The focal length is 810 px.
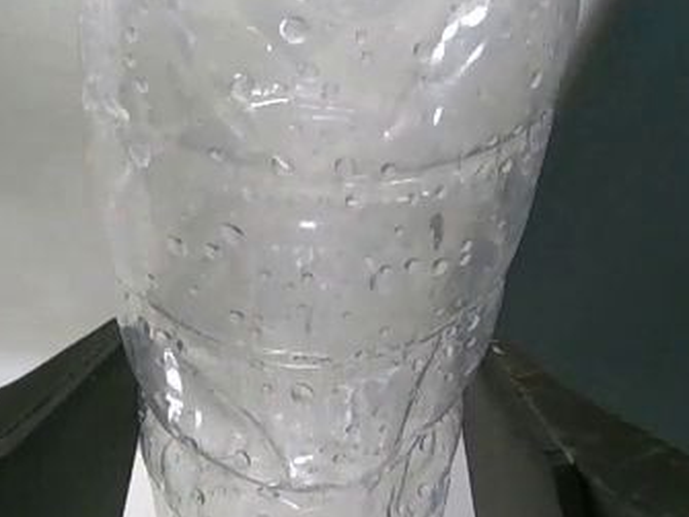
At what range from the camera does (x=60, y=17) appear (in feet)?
0.643

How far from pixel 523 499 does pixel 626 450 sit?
18 mm

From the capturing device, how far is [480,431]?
13.0 cm

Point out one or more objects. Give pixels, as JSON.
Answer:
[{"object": "clear bottle", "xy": [328, 159]}]

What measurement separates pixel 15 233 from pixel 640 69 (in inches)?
7.34

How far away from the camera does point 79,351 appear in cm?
12.3

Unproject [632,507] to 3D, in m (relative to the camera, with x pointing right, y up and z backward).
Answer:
(0.024, -0.021, -0.068)

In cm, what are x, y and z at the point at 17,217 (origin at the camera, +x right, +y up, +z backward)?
(-9.1, 1.1, -22.3)

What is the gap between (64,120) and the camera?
0.696 feet

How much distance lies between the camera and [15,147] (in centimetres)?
21.1

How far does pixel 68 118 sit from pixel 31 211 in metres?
0.030

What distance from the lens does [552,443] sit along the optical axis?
90 millimetres

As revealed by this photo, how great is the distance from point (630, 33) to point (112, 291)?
17.5 cm

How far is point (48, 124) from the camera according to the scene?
0.691 ft

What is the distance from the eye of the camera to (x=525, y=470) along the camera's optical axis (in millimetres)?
99
